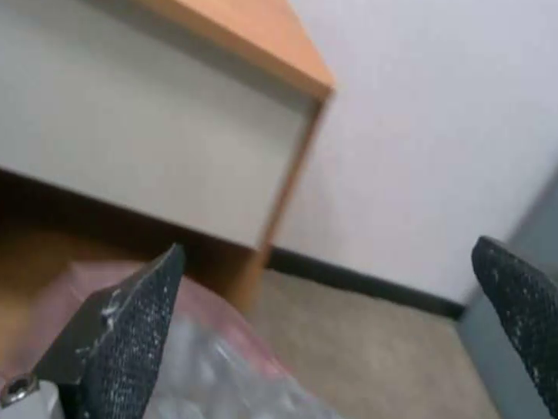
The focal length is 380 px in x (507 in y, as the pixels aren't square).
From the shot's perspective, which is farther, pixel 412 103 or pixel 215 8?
pixel 412 103

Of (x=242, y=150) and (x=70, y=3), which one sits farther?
(x=242, y=150)

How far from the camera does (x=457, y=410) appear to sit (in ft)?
1.839

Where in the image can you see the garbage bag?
(238, 418)

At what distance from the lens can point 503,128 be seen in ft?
1.706

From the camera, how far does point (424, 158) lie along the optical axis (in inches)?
20.86

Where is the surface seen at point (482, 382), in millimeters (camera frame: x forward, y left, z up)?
(607, -346, -220)

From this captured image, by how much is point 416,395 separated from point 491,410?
15.9 cm

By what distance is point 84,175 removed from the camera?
10.89 inches

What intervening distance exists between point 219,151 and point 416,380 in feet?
1.455

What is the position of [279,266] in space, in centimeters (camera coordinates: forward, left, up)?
(58.9, -0.1, -6.7)

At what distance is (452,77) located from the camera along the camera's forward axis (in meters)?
0.473

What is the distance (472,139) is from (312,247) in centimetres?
26.3

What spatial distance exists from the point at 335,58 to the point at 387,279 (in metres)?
0.328

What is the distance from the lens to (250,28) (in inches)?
9.69

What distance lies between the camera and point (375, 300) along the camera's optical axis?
0.657 metres

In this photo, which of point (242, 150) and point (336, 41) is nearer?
point (242, 150)

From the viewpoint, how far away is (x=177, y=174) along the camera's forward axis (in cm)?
28.9
